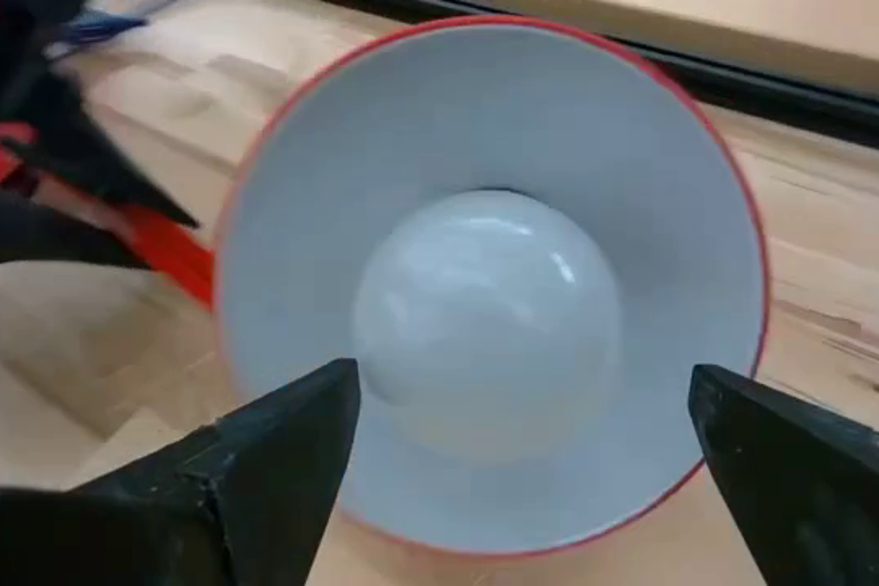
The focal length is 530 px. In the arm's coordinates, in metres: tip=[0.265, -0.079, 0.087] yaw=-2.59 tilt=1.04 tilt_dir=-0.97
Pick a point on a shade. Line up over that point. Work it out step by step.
Shade: at (275, 163)
Spot straight below the gripper: (532, 446)
Error right in the image ≈ -0.058 m
Error up in the image ≈ 0.049 m
Image right, in the arm's axes = (cos(yaw), sin(yaw)) = (cos(-2.59), sin(-2.59)) = (-0.852, -0.524)
Image up, in the arm's axes = (-sin(yaw), cos(yaw)) = (0.524, -0.852)
Move = error right × image right + error up × image up = -0.058 × (-0.852, -0.524) + 0.049 × (0.524, -0.852) = (0.075, -0.011) m
New position = tip + move = (0.265, -0.079) + (0.075, -0.011) = (0.340, -0.090) m
Length of the move = √(0.075² + (-0.011)²) = 0.076 m
Lined up before moving (within 0.02 m)? 0.076 ≥ 0.02, so no
